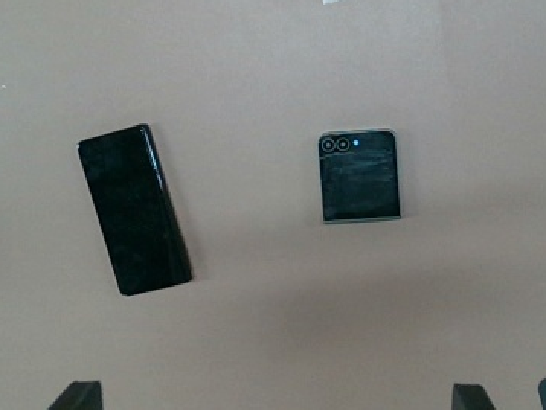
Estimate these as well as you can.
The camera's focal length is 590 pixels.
Q1. To approach the small black phone at 359,176 from the side away from the long black phone at 133,209, do I come in from the right or left, in the camera view?
A1. right

Q2. Where would the small black phone at 359,176 land, bottom or top, once the image is given a quarter-turn clockwise?
A2. bottom

